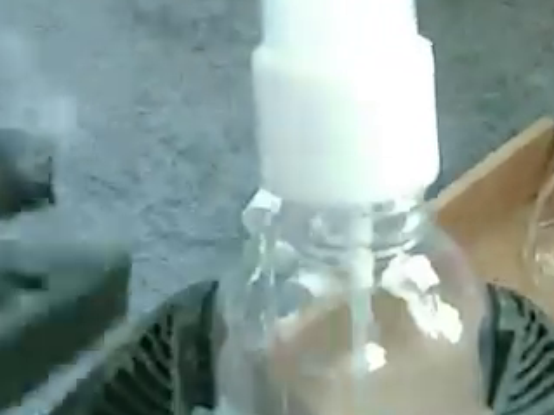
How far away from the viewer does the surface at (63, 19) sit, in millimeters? I'd say 389 millimeters.
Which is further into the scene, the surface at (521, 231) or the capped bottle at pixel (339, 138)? The surface at (521, 231) is deeper.
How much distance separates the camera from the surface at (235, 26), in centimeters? That's 38.8 centimeters.
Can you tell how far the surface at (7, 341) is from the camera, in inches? The depth is 3.3 inches.
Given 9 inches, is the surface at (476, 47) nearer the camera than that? No
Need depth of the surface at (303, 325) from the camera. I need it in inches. 3.8 inches or so.
